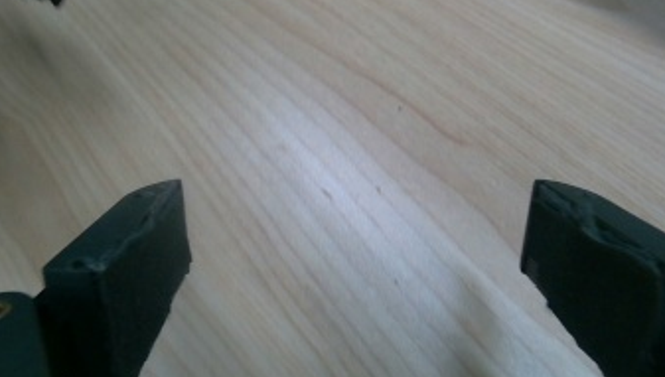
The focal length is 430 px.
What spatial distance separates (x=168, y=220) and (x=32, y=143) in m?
0.120

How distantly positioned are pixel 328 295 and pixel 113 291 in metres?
0.076

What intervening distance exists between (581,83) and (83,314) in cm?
17.1

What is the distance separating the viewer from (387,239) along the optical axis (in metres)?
0.138

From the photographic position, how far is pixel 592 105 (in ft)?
0.508

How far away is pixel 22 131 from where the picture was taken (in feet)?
0.546

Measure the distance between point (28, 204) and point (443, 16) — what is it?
176mm

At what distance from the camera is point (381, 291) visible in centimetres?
13.1

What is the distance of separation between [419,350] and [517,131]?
8.3cm

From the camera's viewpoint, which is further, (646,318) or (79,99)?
(79,99)

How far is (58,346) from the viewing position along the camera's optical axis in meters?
0.064

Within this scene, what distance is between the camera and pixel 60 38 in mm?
188

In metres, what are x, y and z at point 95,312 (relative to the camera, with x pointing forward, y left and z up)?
(0.063, 0.035, -0.018)

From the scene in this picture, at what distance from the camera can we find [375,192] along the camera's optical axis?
5.73 inches

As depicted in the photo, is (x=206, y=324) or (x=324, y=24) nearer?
(x=206, y=324)

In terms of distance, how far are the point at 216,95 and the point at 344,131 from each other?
0.054m

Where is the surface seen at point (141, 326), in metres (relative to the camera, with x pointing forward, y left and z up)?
(0.073, 0.033, -0.024)

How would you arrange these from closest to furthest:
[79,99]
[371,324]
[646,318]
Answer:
[646,318] → [371,324] → [79,99]

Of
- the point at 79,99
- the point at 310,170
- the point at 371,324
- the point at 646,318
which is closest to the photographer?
the point at 646,318

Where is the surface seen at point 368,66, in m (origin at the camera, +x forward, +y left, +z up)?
(0.169, -0.014, 0.048)

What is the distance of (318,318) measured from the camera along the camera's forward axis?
129mm

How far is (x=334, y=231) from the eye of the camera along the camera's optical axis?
140 millimetres
